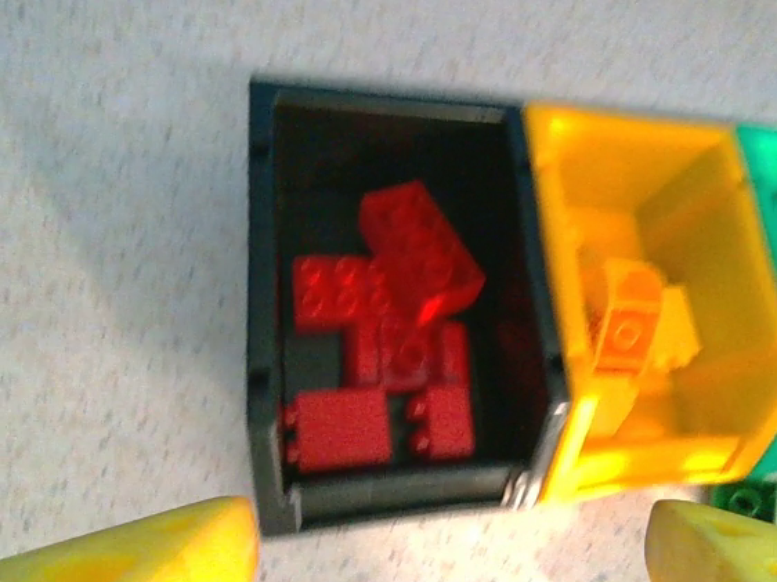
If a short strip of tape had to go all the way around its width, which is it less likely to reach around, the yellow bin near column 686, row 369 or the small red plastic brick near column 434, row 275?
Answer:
the yellow bin
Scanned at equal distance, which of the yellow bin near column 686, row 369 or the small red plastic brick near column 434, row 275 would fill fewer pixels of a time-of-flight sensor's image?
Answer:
the small red plastic brick
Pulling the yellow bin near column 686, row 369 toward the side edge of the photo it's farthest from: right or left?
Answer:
left
